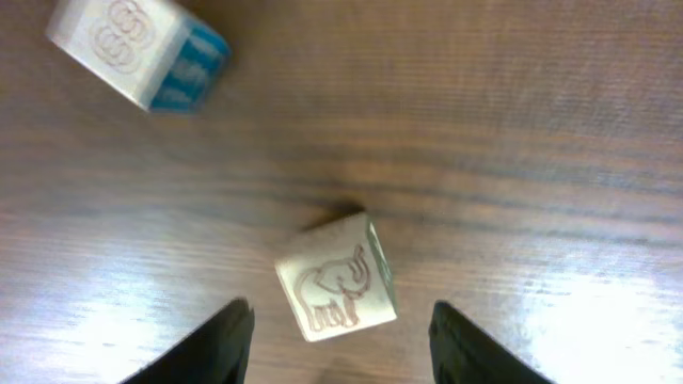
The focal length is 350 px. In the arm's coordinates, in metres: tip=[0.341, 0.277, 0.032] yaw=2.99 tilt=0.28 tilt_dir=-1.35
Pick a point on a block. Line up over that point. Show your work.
Block: at (333, 267)
Going straight down, the gripper lands at: (341, 298)
Gap right in the image ~ -0.003 m
Gap up in the image ~ 0.010 m
Image right, in the arm's axes = (cos(yaw), sin(yaw)) = (cos(2.99), sin(2.99)) = (-0.989, 0.151)
Image up, in the arm's axes = (-sin(yaw), cos(yaw)) = (-0.151, -0.989)
Move = gap right * image right + gap up * image up = -0.003 * (-0.989, 0.151) + 0.010 * (-0.151, -0.989) = (0.001, -0.010) m
Target = tip + move = (0.341, 0.277) + (0.001, -0.010) = (0.342, 0.267) m
Distance to move = sqrt(0.001**2 + (-0.010)**2) = 0.010 m
Lined up before moving (within 0.02 m)? 0.010 < 0.02, so yes
